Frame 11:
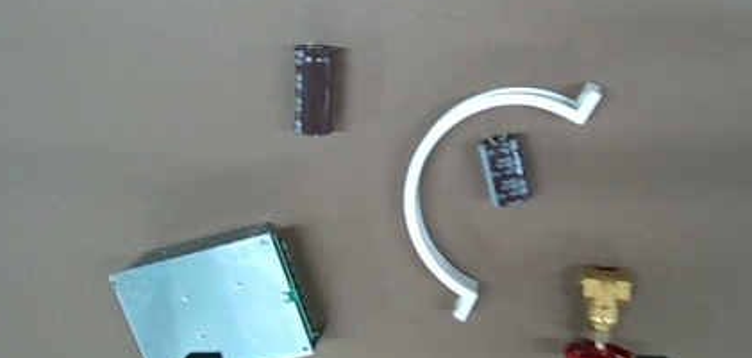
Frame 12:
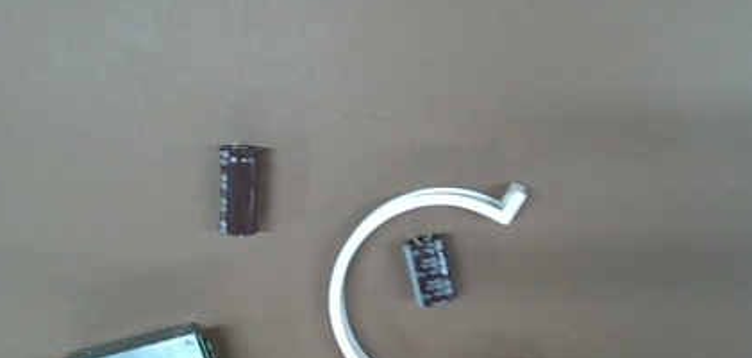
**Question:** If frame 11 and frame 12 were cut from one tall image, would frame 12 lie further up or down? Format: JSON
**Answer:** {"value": "up"}

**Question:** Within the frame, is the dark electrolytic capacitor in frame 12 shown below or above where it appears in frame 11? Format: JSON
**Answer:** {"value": "below"}

